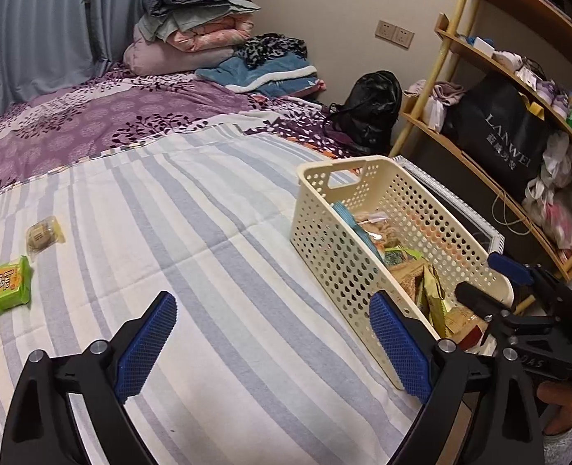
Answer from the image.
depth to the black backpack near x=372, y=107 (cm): 78
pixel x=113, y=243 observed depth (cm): 27
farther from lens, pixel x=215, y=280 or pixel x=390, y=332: pixel x=215, y=280
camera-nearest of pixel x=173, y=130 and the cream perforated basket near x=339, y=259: cream perforated basket near x=339, y=259
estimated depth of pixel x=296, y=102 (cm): 104
